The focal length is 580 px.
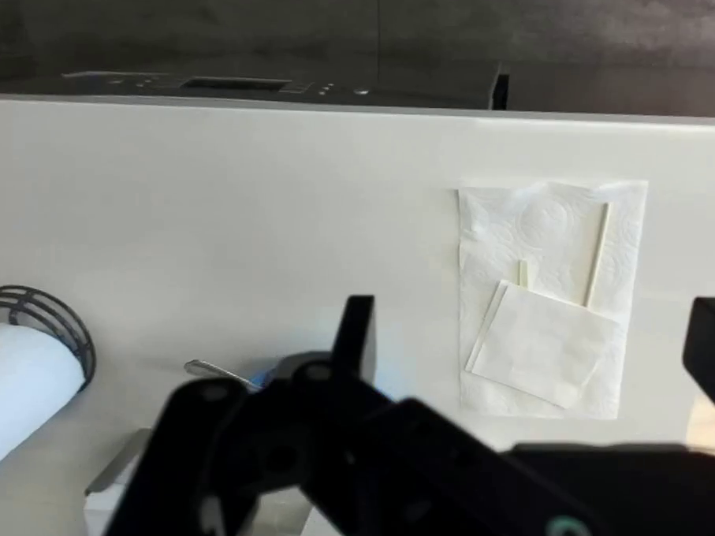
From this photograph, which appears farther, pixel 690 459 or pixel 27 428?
pixel 27 428

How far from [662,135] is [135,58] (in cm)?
134.2

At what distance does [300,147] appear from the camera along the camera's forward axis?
1.949 feet

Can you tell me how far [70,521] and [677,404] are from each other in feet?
2.880

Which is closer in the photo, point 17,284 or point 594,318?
point 594,318

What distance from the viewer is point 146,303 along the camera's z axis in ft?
2.368

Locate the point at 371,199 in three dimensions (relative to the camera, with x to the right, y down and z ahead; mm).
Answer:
(15, -71, 597)

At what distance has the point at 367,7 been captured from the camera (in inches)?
50.66

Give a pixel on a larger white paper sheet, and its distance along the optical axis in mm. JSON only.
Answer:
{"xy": [535, 224], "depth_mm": 559}

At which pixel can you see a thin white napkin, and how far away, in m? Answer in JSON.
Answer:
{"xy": [545, 341], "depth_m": 0.602}

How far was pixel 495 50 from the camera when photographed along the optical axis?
1.256m

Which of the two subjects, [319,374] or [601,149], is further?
[601,149]

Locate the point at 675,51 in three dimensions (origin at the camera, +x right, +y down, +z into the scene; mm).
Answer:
(670, -458, 1156)

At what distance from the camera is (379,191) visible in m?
0.592

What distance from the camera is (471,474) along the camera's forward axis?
0.267ft

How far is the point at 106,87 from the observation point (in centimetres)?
70.9

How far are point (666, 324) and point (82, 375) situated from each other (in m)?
0.688

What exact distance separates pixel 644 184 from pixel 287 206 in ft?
1.177

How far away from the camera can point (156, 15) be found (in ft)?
4.660

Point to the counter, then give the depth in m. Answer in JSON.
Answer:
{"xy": [226, 191], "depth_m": 0.634}
